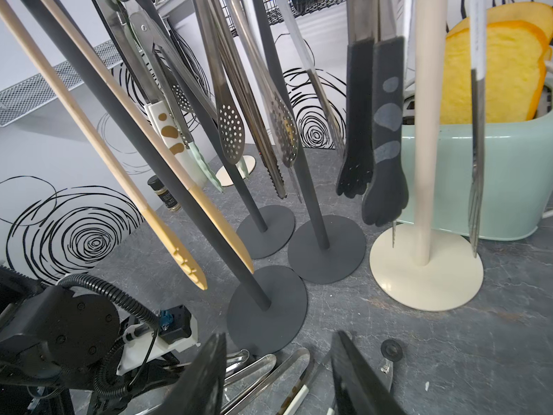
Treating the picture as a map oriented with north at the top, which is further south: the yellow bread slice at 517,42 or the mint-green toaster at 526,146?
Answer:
the mint-green toaster
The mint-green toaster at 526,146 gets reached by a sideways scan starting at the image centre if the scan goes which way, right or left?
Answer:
right
